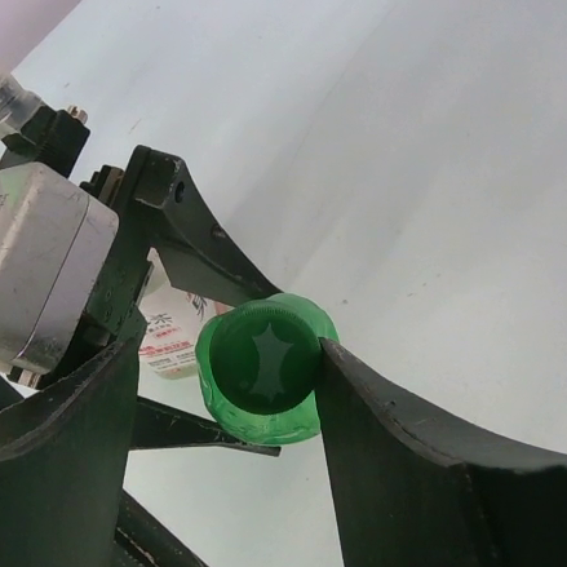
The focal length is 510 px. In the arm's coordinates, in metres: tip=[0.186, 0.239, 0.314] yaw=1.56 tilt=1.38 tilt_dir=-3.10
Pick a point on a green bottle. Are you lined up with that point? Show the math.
Green bottle: at (257, 350)
Where the gripper would land if it went straight down: (223, 349)
Offset right in the picture: about 0.012 m
Offset up in the picture: about -0.006 m
Picture right, in the arm's axes = (cos(yaw), sin(yaw)) = (cos(1.56), sin(1.56)) = (0.011, 1.000)
Picture up, in the arm's axes = (-sin(yaw), cos(yaw)) = (-1.000, 0.011)
Move = offset right * picture right + offset up * picture up = 0.012 * (0.011, 1.000) + (-0.006) * (-1.000, 0.011) = (0.006, 0.012) m
Goal = tip + move = (0.186, 0.239) + (0.006, 0.012) = (0.192, 0.251) m
Distance to move = sqrt(0.006^2 + 0.012^2) = 0.013 m
Lined up (within 0.02 m)? 0.013 < 0.02, so yes
